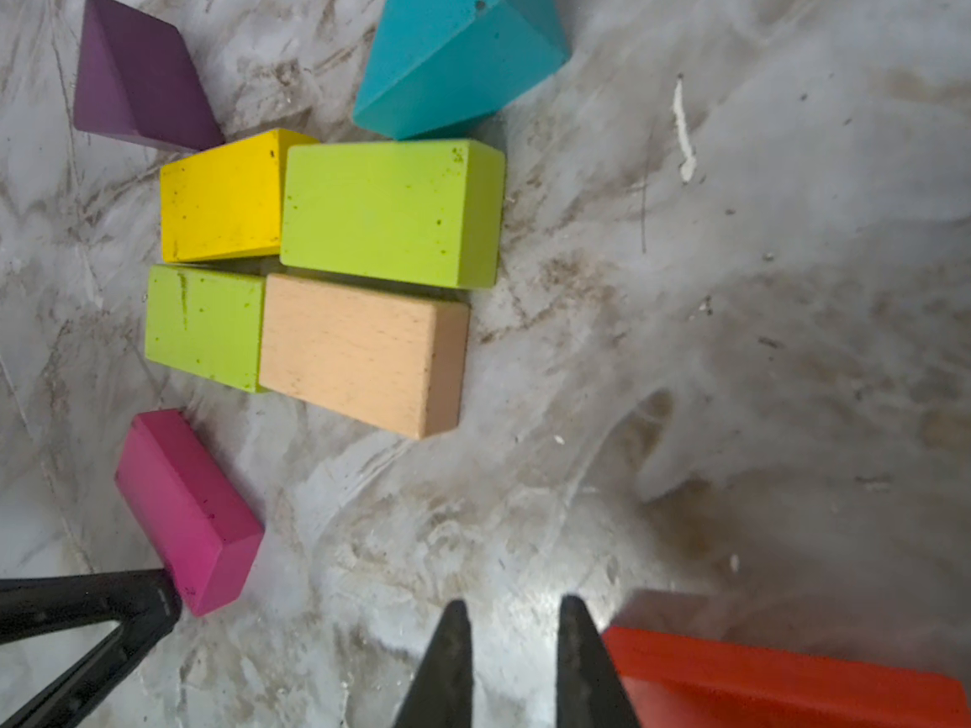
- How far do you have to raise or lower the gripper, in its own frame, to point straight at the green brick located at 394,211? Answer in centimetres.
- It's 4.9 cm up in the gripper's frame.
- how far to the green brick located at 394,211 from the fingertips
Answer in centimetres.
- Estimated at 8.3 cm.
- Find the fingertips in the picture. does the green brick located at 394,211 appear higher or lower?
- In the picture, the green brick located at 394,211 appears higher than the fingertips.
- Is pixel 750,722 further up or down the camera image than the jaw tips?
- Pixel 750,722 is further down in the camera image.
